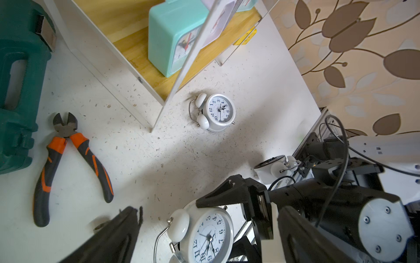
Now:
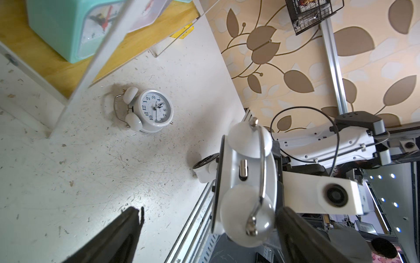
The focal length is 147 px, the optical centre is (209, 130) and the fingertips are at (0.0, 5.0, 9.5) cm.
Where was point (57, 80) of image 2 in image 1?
[159, 90]
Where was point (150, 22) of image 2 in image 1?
[216, 37]
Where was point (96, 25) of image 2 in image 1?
[181, 49]
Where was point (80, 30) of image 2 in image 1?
[173, 54]
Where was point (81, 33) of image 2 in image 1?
[173, 56]
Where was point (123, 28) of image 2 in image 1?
[198, 47]
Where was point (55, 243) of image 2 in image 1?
[152, 205]
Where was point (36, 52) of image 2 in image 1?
[150, 74]
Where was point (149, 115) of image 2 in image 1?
[214, 116]
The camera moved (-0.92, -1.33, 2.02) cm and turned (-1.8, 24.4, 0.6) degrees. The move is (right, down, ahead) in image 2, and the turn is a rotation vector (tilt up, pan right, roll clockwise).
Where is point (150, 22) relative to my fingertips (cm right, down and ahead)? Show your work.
Match in image 1: (216, 37)
Lens distortion: small
With the camera's turn undone = (216, 37) rotated by (1.8, -24.4, -0.6) degrees = (149, 23)
Disparity in x = 149 - 150 = -1 px, too small to triangulate
Estimated depth: about 18.3 cm
Right of the camera: about -7.3 cm
Down from the camera: about -12.7 cm
From the fingertips = (right, down, depth) - fingertips = (-7.3, -12.7, 18.3) - (0.0, 5.0, 9.5) = (-7.3, -17.7, 8.8) cm
Would the fingertips close on that exact spot? no
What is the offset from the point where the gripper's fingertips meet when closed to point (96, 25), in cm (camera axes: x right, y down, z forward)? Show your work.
Match in image 1: (181, 49)
Lens distortion: small
With the camera's turn undone = (181, 49) rotated by (1.8, -24.4, -0.6) degrees = (103, 26)
Disparity in x = 103 - 96 = 7 px, too small to triangulate
Estimated depth: about 11.2 cm
Right of the camera: about -8.7 cm
Down from the camera: about -7.5 cm
From the fingertips = (right, down, depth) - fingertips = (-8.7, -7.5, 11.2) - (0.0, 5.0, 9.5) = (-8.7, -12.5, 1.7) cm
Would the fingertips close on that exact spot? no
